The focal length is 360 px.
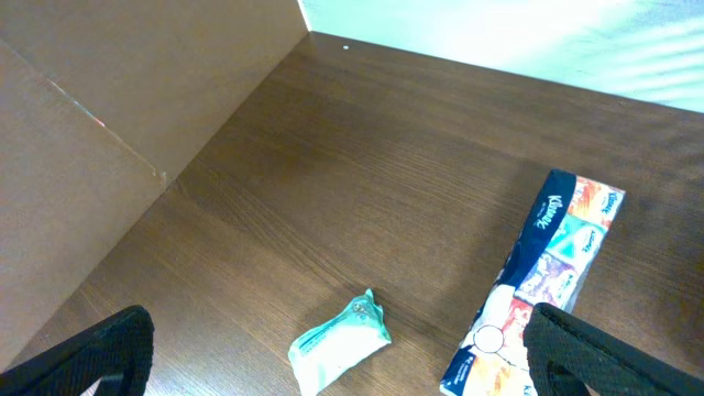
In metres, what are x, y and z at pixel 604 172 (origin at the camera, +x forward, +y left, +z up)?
(0.440, -0.313, 0.033)

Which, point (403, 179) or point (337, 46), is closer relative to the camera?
point (403, 179)

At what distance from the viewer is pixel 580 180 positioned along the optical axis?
1.251 feet

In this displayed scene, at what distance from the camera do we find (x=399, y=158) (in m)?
0.525

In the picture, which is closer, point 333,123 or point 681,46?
point 681,46

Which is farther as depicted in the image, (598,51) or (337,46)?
(337,46)

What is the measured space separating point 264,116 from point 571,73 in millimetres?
492

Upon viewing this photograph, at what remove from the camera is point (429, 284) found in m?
0.422

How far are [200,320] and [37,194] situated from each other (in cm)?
26.1

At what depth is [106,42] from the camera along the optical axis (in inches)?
17.64

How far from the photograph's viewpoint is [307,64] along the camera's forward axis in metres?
0.689

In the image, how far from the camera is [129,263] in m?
0.546

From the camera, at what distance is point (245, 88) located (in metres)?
0.665

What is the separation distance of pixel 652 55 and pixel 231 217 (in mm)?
597

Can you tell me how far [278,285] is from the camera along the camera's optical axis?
0.468 metres

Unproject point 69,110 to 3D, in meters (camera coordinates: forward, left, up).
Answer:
(0.443, 0.355, 0.111)

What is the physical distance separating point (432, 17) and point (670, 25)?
296 millimetres
